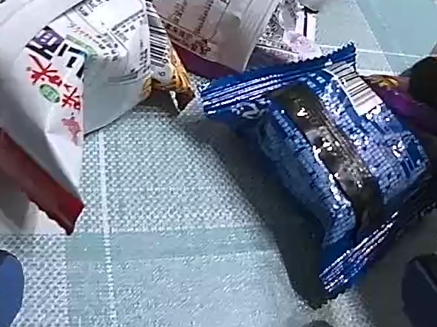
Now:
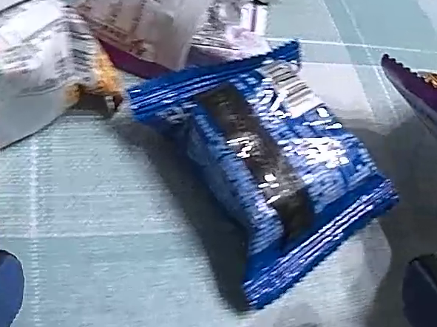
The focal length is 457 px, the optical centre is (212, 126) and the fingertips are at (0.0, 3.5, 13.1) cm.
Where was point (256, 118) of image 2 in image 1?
[327, 115]
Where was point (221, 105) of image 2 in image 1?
[294, 102]
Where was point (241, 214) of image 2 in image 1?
[318, 206]
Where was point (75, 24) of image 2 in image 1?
[153, 18]
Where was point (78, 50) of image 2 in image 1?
[154, 44]
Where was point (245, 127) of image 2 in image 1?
[318, 123]
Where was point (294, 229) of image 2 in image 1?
[365, 220]
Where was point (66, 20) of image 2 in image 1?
[147, 12]
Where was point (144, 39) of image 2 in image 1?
[209, 39]
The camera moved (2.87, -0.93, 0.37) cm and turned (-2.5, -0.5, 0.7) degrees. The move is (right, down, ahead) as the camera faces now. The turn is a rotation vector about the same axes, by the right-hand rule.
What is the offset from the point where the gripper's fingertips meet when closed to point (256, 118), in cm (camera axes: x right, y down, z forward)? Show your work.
Match in image 1: (327, 115)
Lens distortion: small
With the camera's turn undone = (327, 115) rotated by (2.5, 0.5, -0.7) degrees = (331, 94)
Disparity in x = 331 - 256 = 75 px
Pixels from centre = 331 - 212 = 119 px
Depth = (focal length * move right - pixels from centre * move ahead) / disparity = (457 * 2.87 - 119 * 0.37) / 75 = (1311.59 - 44.03) / 75 = 1267.56 / 75 = 16.9 cm
Right of the camera = (x - centre x) * depth / focal length = (256 - 212) * 16.9 / 457 = 1.6 cm
Down from the camera = (y - centre y) * depth / focal length = (118 - 126) * 16.9 / 457 = -0.3 cm
Offset = (right, down, depth) - fingertips = (1.6, -0.3, 16.9) - (0.0, 3.5, 13.1) = (1.6, -3.8, 3.8) cm
Between the fingers? no
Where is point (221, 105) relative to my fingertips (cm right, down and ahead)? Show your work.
Match in image 1: (294, 102)
Lens distortion: small
With the camera's turn undone = (294, 102) rotated by (2.5, 0.5, -0.7) degrees = (298, 81)
Disparity in x = 298 - 221 = 77 px
Pixels from centre = 298 - 212 = 86 px
Depth = (focal length * move right - pixels from centre * move ahead) / disparity = (457 * 2.87 - 86 * 0.37) / 77 = (1311.59 - 31.82) / 77 = 1279.77 / 77 = 16.6 cm
Right of the camera = (x - centre x) * depth / focal length = (221 - 212) * 16.6 / 457 = 0.3 cm
Down from the camera = (y - centre y) * depth / focal length = (105 - 126) * 16.6 / 457 = -0.8 cm
Offset = (right, down, depth) - fingertips = (0.3, -0.8, 16.6) - (0.0, 3.5, 13.1) = (0.3, -4.3, 3.5) cm
Between the fingers? no
